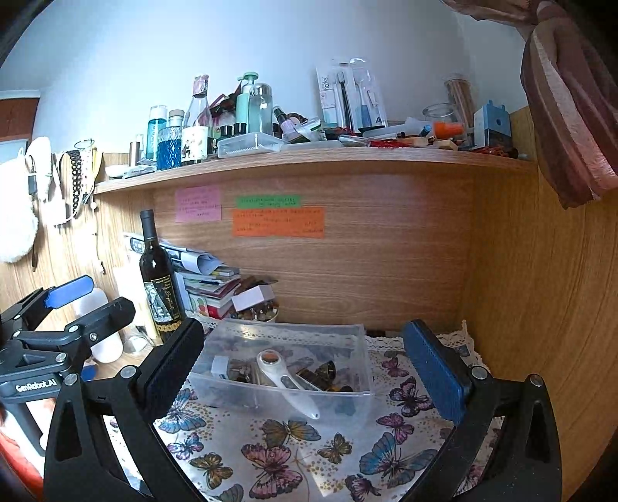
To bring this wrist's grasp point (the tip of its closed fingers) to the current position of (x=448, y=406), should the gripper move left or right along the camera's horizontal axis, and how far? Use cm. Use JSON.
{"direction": "right", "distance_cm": 4.9}

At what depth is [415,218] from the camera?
0.43 metres

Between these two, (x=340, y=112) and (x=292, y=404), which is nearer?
(x=292, y=404)

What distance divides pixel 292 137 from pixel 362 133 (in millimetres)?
99

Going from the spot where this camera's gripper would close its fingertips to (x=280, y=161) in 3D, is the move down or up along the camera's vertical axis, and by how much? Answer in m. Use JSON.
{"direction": "up", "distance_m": 0.143}

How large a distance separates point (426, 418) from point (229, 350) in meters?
0.37

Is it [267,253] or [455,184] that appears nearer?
[455,184]

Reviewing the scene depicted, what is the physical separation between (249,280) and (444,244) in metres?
0.42

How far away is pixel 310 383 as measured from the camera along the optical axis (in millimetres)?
337

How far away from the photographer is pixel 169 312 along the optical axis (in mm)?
408

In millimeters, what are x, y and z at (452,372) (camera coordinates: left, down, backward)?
(-52, 41, -64)

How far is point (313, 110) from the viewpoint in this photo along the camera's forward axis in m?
0.44

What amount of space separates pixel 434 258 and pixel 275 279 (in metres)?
0.35

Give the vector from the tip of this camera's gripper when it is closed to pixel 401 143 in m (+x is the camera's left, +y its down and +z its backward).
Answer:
(-0.106, -0.159, -0.096)

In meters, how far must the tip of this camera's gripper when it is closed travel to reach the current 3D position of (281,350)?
0.34

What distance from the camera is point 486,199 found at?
0.33 m

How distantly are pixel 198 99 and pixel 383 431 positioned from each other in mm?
571

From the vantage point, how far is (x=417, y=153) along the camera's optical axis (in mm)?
216

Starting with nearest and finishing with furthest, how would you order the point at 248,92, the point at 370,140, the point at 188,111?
the point at 370,140, the point at 188,111, the point at 248,92

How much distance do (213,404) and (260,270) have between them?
0.32 m

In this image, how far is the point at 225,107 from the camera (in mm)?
394

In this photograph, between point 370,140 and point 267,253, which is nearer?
point 370,140

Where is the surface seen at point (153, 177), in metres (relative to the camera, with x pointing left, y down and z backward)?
(0.227, -0.119, -0.297)

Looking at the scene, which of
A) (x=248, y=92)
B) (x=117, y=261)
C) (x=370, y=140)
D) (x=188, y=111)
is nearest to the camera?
(x=370, y=140)

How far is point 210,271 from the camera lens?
19.61 inches

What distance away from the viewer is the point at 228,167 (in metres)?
0.27

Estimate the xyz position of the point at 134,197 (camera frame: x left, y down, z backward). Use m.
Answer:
(0.432, -0.150, -0.487)
